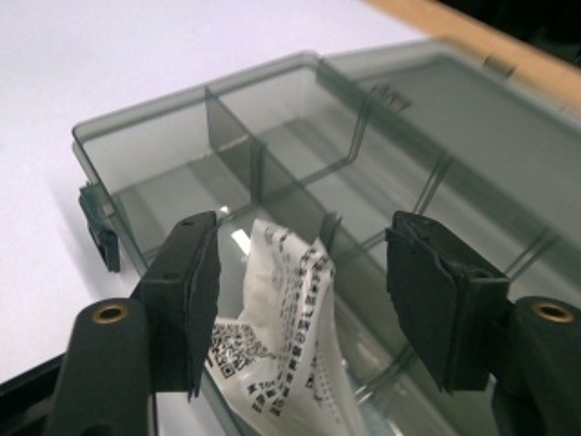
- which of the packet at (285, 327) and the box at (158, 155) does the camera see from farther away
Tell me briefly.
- Looks like the box.
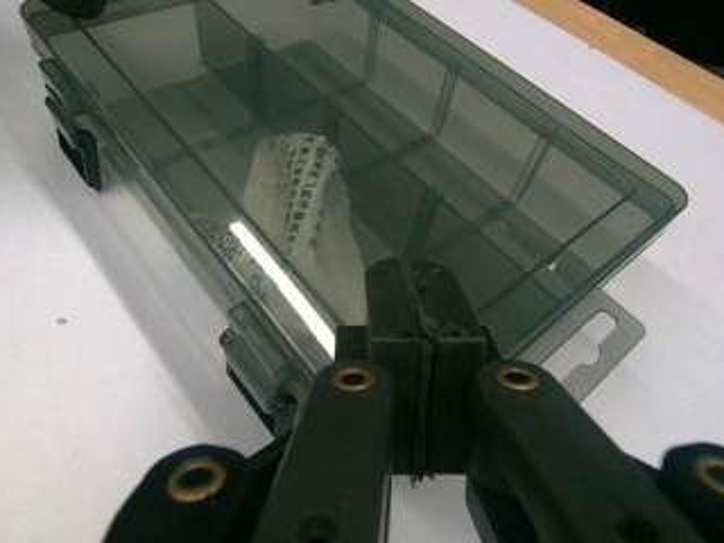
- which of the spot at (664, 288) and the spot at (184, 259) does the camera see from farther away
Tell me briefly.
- Looks like the spot at (664, 288).
